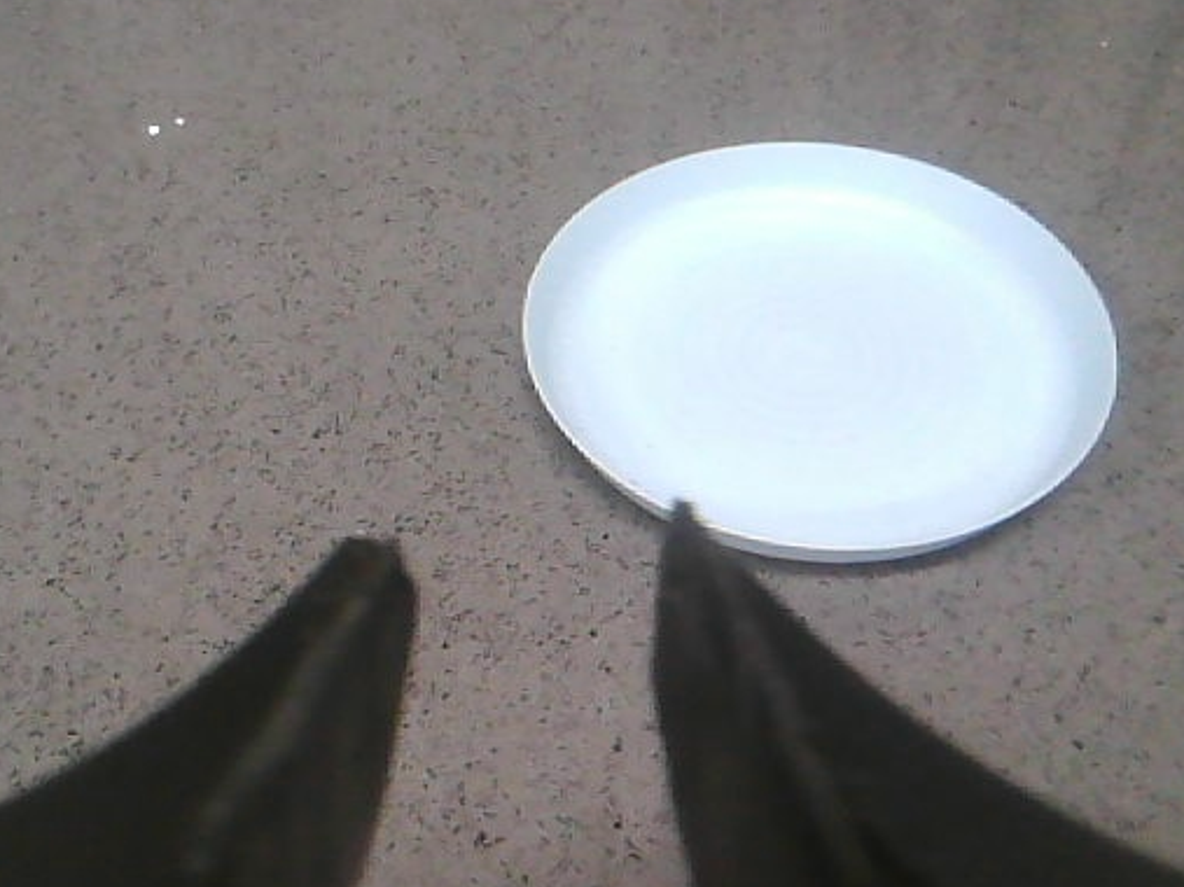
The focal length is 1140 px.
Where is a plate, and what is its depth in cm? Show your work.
Position in the image: (823, 341)
Edges: (526, 352), (1115, 352)
Span in pixels = 1115 - 526 = 589 px
True span ≈ 18.1 cm
Depth = focal length × true span / span in pixels = 1140 × 18.1 / 589 = 35.0 cm
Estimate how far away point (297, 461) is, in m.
0.365
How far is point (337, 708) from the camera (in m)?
0.095
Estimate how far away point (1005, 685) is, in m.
0.297
